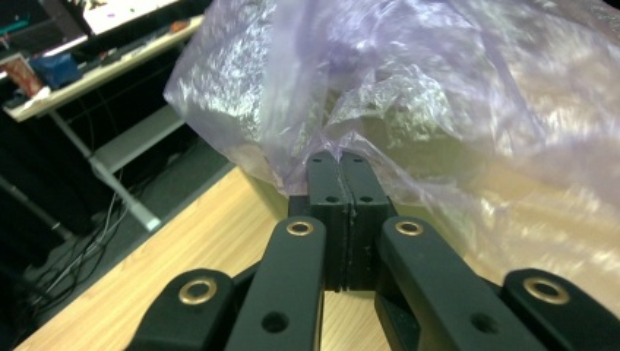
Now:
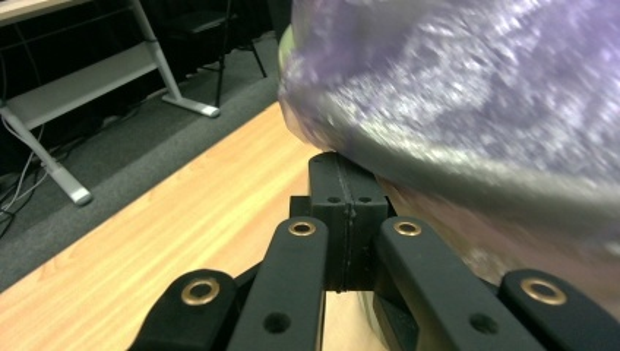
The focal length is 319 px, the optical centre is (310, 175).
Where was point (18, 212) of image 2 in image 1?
[108, 244]
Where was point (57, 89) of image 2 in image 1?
[130, 136]
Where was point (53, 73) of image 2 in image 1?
[126, 124]
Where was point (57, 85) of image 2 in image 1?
[130, 133]
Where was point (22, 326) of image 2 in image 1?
[113, 300]
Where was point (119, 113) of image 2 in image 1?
[180, 150]
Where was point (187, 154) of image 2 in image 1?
hidden
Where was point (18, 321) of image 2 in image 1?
[110, 297]
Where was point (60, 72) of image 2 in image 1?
[132, 122]
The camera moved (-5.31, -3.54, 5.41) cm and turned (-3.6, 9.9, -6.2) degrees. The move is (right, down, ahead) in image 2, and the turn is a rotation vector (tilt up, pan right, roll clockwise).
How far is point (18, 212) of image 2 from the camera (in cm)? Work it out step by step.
Same point in image 1: (108, 244)
Lens distortion: small
With the camera's turn undone = (108, 244) rotated by (3.6, -9.9, 6.2) degrees = (17, 203)
Parallax in y = 203 - 212 = -9 px, too small to triangulate
Estimated depth ≈ 138.0 cm
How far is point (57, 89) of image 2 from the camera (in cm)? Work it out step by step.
Same point in image 1: (130, 136)
Lens distortion: small
With the camera's turn undone = (130, 136) rotated by (3.6, -9.9, 6.2) degrees = (53, 84)
Parallax in y = 84 - 89 = -5 px, too small to triangulate
Estimated depth ≈ 149.6 cm
